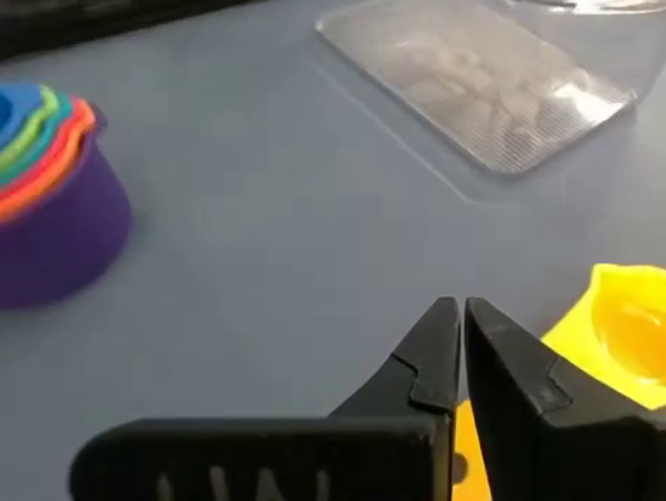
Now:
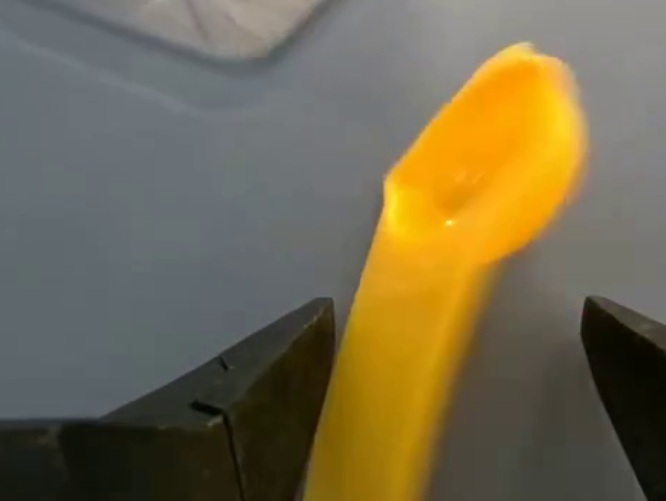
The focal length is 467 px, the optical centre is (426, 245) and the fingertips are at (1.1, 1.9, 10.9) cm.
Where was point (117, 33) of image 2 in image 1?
[433, 134]
